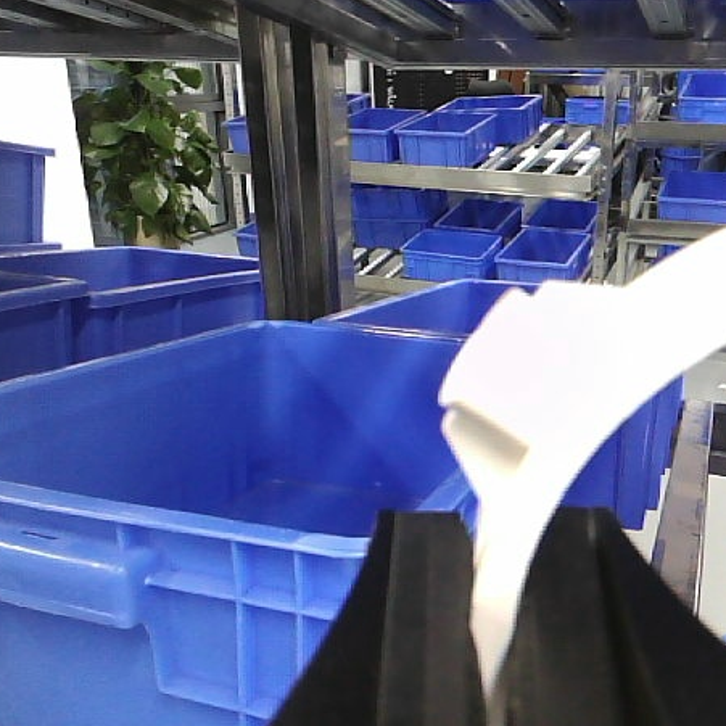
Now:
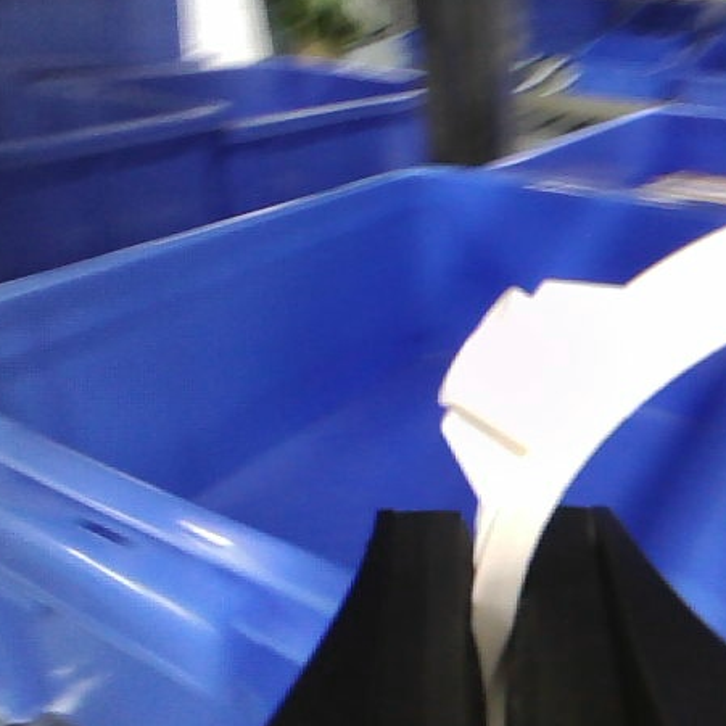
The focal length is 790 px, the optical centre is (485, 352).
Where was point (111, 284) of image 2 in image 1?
[4, 401]
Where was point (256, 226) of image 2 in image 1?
[126, 361]
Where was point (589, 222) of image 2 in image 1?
[407, 358]
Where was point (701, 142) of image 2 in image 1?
hidden
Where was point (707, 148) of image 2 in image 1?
hidden
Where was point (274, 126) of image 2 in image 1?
[127, 294]
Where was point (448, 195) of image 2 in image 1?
[290, 342]
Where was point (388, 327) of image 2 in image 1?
[236, 456]
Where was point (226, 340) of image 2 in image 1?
[95, 457]
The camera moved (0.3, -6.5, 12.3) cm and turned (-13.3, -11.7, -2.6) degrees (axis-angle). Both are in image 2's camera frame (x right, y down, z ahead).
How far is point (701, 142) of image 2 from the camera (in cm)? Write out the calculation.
In image 1: hidden, so can't triangulate
Estimated depth ≈ 92.3 cm
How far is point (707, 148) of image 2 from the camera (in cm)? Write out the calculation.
In image 1: hidden, so can't triangulate
Estimated depth ≈ 92.0 cm
